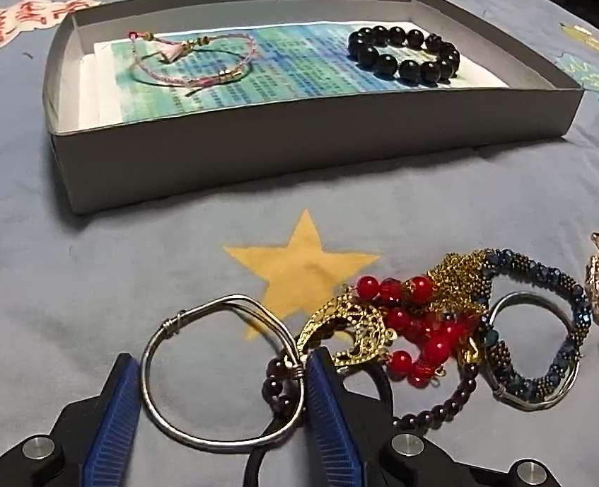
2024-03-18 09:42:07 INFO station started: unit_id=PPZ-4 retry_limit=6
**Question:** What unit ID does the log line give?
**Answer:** The log line gives the unit ID as PPZ-4.

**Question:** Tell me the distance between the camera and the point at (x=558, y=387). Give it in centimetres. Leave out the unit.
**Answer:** 14.2

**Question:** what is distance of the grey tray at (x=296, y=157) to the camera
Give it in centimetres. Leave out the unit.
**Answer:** 17.1

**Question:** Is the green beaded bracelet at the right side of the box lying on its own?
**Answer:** The beaded bracelet at the right side of the box is black, not green, and it lies apart from the other jewellery.

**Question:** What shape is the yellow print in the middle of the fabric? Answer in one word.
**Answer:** Star

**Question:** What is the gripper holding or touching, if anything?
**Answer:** The gripper has a silver-coloured bangle between its jaws.

